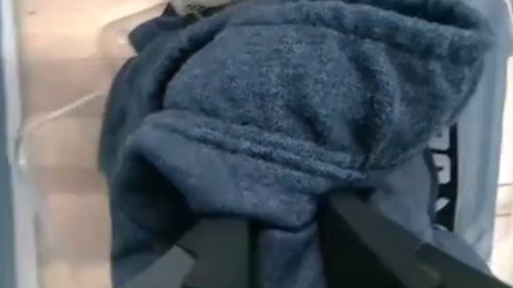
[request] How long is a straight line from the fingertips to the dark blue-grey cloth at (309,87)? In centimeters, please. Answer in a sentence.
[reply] The gap is 3.2 cm.
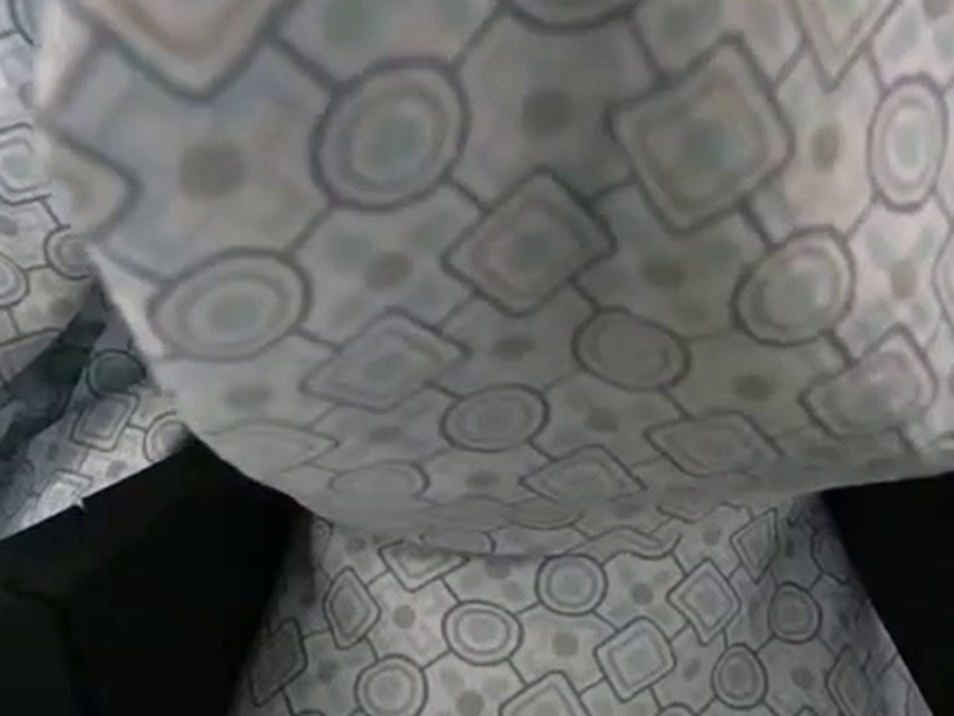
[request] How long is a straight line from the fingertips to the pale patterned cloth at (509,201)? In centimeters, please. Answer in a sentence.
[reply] The gap is 6.6 cm.
